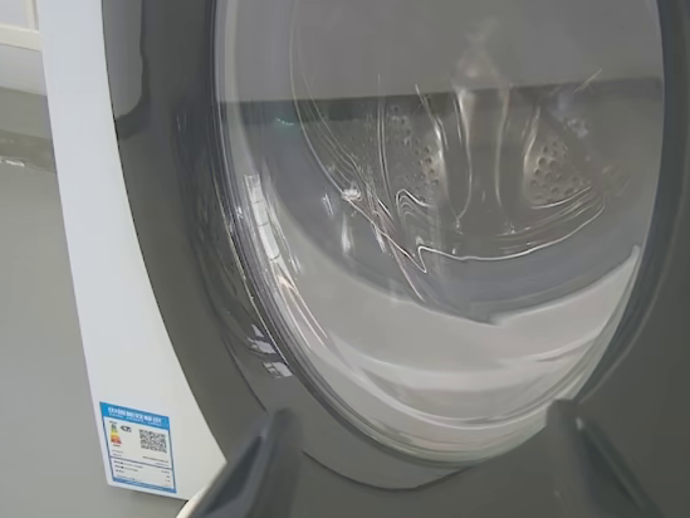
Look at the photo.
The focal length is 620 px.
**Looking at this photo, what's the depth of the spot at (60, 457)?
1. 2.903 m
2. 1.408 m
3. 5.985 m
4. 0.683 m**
4.

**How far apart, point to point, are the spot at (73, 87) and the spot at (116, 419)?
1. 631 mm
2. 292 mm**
2.

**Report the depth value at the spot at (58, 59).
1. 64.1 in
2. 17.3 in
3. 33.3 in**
2.

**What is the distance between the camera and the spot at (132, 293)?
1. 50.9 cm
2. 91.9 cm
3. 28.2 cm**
1.

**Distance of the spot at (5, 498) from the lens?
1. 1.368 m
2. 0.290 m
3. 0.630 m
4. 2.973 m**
3.

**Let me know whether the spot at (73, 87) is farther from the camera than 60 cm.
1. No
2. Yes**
1.

